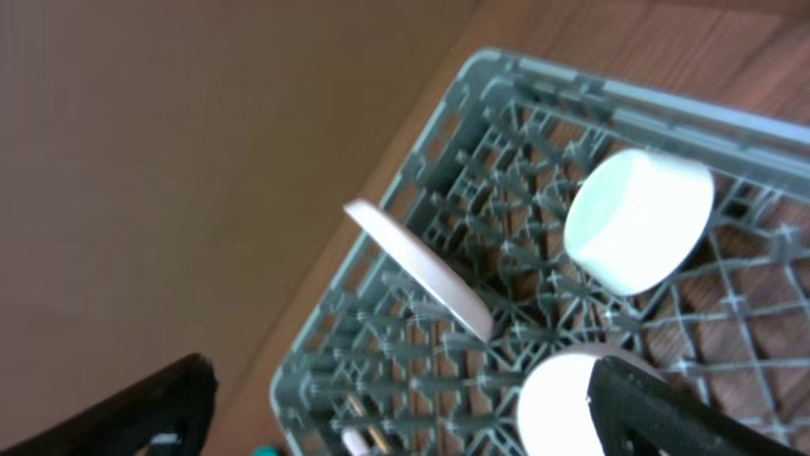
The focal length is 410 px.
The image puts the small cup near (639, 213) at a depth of 295 mm.
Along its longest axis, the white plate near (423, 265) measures 155 mm.
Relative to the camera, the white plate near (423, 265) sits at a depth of 306 mm.
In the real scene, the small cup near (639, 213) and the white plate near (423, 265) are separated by 161 mm, point to point.
